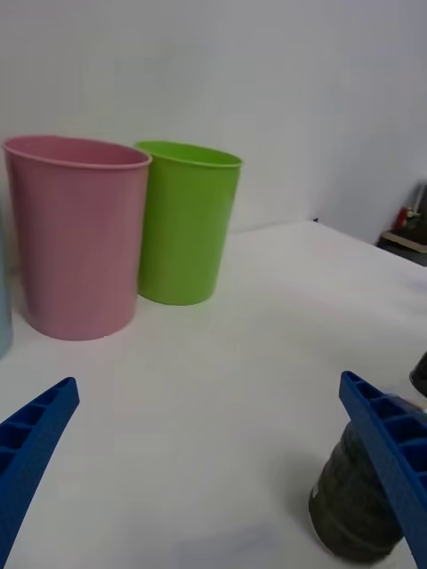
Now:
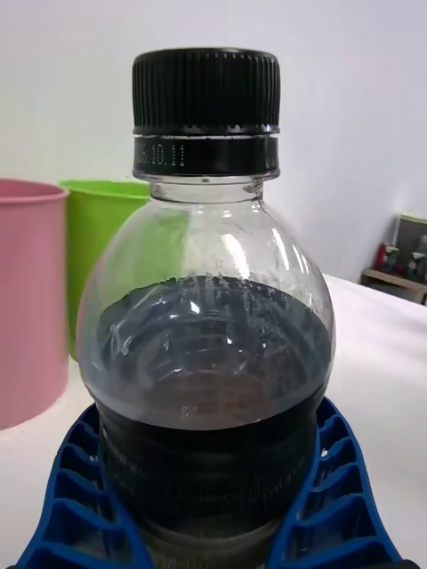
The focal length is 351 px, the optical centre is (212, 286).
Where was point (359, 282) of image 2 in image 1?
[376, 243]
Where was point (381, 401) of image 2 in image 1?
[382, 345]
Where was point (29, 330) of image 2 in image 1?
[118, 269]
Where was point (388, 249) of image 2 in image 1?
[409, 214]
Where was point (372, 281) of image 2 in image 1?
[388, 243]
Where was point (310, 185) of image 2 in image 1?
[340, 148]
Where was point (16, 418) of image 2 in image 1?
[104, 334]
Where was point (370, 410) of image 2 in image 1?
[372, 350]
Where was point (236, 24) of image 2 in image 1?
out of view
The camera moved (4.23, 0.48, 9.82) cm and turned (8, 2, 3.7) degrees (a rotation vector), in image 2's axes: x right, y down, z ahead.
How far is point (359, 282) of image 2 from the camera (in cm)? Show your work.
In image 1: (376, 243)
Lens distortion: small
Corrected for the turn = (376, 243) rotated by (-8, -2, -3.7) degrees = (358, 283)
Parallax in x = 358 - 359 = -1 px, too small to triangulate
Depth by eye ~ 154.4 cm
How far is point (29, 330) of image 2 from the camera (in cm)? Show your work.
In image 1: (118, 269)
Lens distortion: small
Corrected for the turn = (118, 269) rotated by (-8, -2, -3.7) degrees = (105, 325)
Parallax in x = 105 - 29 = 76 px
Pixels from centre = 105 - 212 = -107 px
Depth = (focal length * move right - pixels from centre * move ahead) / parallax = (351 * 4.23 - (-107) * 9.82) / 76 = (1484.73 - (-1050.74)) / 76 = 2535.47 / 76 = 33.4 cm
